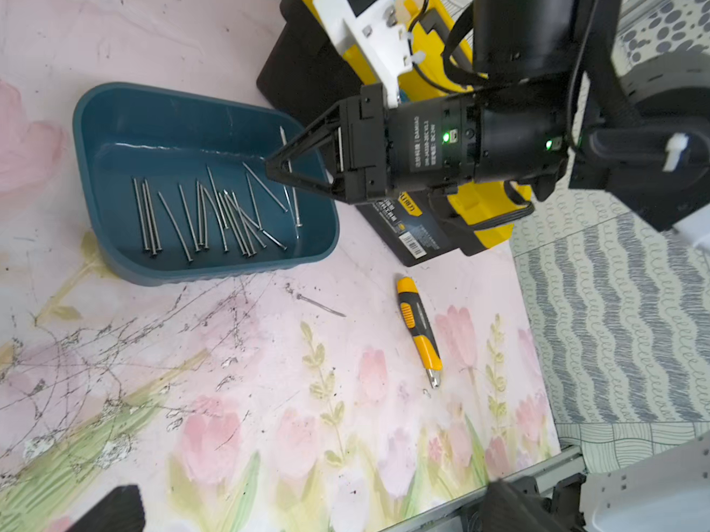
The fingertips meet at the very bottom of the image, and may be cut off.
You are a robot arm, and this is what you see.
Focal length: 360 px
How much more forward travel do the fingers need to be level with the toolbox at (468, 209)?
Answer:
365 mm.
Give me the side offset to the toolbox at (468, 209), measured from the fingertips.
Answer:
185 mm right.
